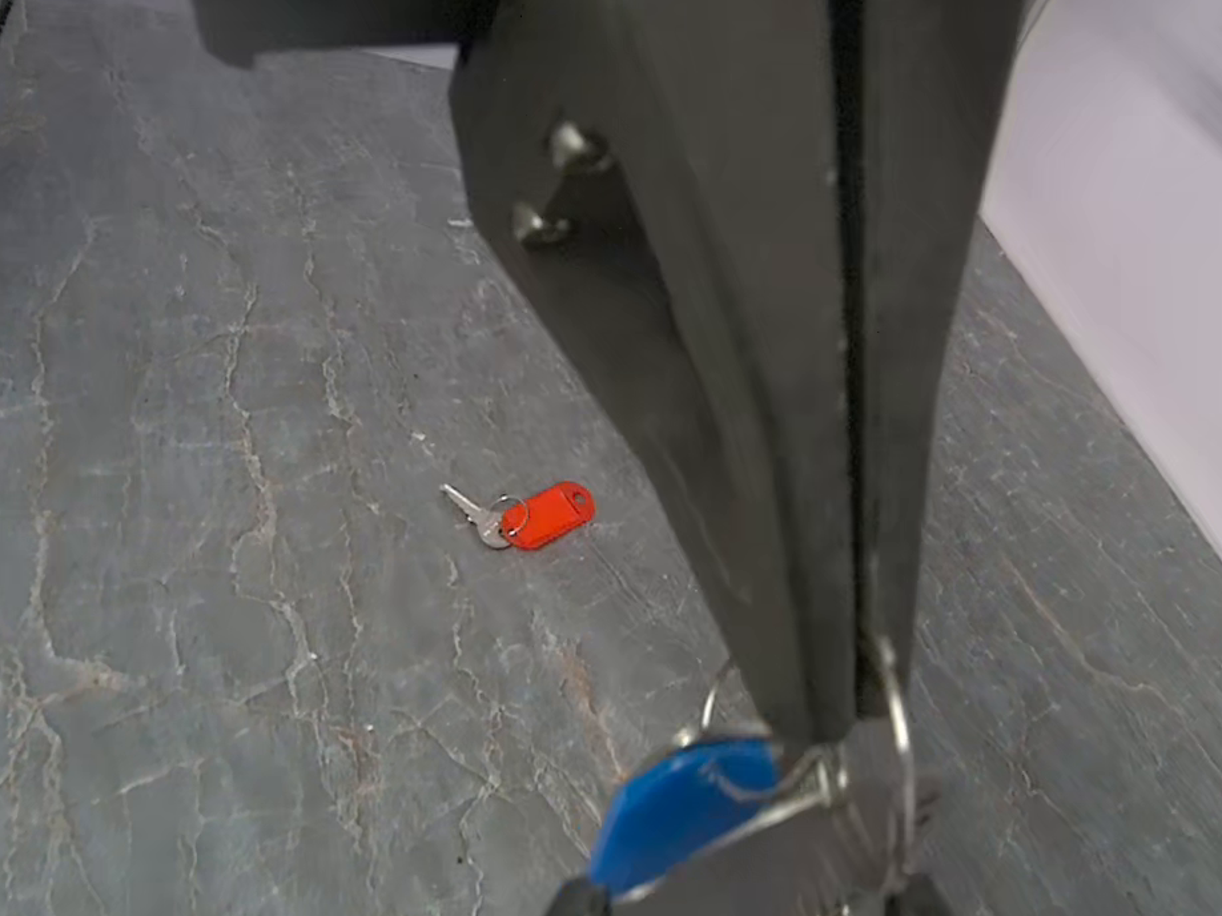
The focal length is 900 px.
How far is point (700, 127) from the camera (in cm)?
7.5
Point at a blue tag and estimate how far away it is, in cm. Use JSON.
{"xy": [698, 792], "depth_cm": 10.8}
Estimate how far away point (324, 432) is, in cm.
39.6
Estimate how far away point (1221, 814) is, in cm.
45.5
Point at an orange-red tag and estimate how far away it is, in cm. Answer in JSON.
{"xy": [557, 509], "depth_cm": 41.3}
